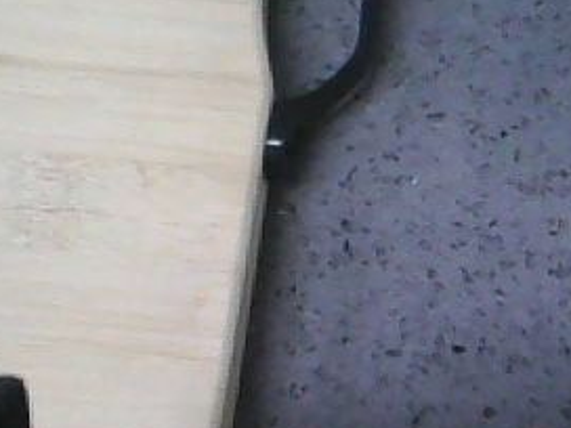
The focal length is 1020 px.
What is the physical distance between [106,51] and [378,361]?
0.296 feet

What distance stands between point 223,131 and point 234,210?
0.018m

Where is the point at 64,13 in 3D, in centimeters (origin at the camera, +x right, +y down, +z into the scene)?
(-4.9, -4.5, 23.5)

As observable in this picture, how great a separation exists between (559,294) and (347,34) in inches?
3.15

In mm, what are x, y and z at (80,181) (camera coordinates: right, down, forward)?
(-42, -7, 221)

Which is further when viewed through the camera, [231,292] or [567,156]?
[567,156]

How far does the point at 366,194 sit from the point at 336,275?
0.067ft

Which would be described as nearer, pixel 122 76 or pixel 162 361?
pixel 162 361

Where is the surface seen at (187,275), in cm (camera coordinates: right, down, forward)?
(-1.9, 1.2, 21.2)

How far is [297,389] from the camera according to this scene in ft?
0.722

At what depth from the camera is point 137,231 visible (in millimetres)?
216

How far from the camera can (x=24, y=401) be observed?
117mm

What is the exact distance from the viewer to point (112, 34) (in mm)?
232

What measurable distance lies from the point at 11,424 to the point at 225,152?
0.377 ft

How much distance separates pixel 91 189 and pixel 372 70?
0.235ft

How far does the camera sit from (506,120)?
0.777 feet

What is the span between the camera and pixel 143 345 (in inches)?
8.18

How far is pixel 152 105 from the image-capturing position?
0.225 m

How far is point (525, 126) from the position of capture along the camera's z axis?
236mm

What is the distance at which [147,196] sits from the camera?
0.218m
